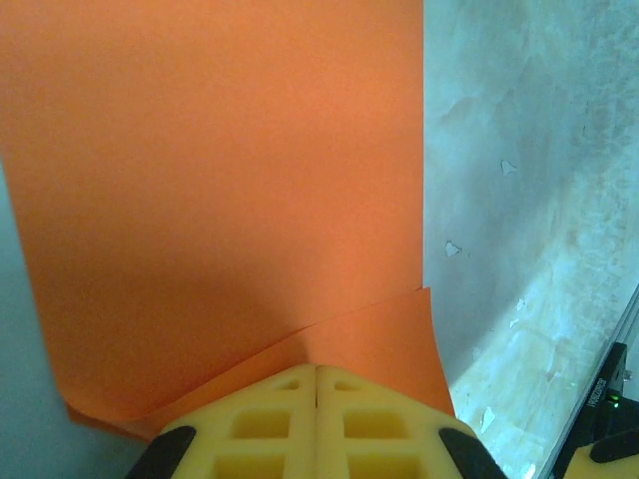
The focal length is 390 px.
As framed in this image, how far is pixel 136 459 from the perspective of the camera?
0.226 ft

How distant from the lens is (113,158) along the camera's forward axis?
0.060 m

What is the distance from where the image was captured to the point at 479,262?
156 mm

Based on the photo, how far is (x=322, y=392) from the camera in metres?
0.077

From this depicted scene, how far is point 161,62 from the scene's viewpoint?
0.208 ft

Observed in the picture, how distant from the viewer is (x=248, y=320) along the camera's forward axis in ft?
0.269

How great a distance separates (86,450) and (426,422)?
0.184ft

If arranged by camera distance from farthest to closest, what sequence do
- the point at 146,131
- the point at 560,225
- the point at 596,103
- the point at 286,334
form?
1. the point at 596,103
2. the point at 560,225
3. the point at 286,334
4. the point at 146,131

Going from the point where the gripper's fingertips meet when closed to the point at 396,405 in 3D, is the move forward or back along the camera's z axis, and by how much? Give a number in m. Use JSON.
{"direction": "back", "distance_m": 0.022}

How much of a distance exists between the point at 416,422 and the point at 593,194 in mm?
276

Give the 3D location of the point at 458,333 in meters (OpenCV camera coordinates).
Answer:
(0.056, 0.035, 0.151)

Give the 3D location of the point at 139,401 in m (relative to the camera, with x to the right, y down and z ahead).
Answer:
(-0.030, 0.028, 0.068)

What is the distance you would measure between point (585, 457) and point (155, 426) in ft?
0.362

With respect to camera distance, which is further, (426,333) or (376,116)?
(426,333)

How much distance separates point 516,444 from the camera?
0.719 feet

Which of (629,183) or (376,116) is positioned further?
(629,183)

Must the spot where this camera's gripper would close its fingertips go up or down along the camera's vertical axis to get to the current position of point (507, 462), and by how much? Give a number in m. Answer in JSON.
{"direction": "down", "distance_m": 0.085}

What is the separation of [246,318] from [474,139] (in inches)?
4.21

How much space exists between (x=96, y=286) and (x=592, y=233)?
0.321m

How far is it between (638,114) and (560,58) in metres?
0.220

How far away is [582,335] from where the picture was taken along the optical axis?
0.972 feet

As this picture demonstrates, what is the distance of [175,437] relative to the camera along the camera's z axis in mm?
61

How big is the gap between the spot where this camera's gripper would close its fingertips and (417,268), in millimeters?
52

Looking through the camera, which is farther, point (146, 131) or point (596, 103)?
point (596, 103)

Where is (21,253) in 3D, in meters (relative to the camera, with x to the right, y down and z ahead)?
(-0.041, 0.002, 0.054)

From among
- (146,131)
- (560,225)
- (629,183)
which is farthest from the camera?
(629,183)

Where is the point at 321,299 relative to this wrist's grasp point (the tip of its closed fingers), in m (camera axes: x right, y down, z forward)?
(0.001, -0.020, 0.003)
